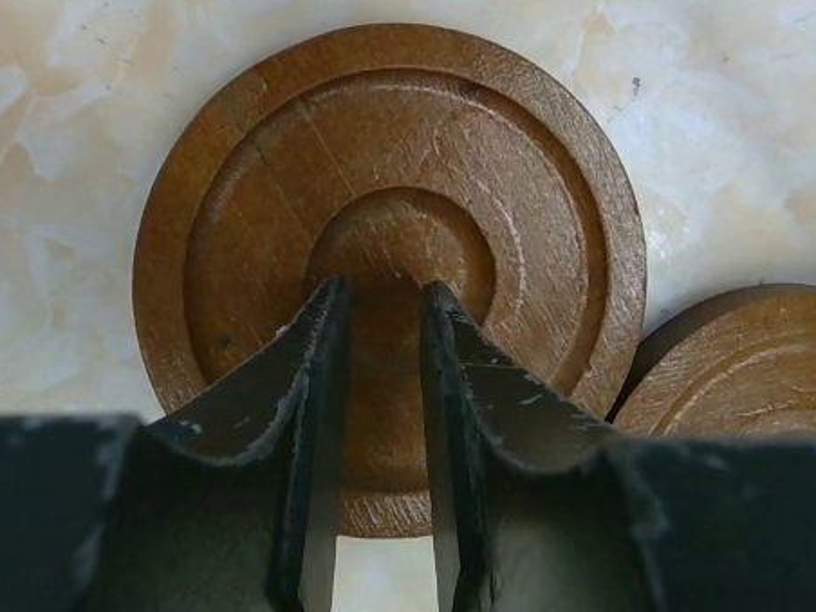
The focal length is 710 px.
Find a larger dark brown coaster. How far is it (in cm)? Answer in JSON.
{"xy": [398, 157], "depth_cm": 14.8}
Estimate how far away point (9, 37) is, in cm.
14.4
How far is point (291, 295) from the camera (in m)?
0.148
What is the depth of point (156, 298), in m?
0.142
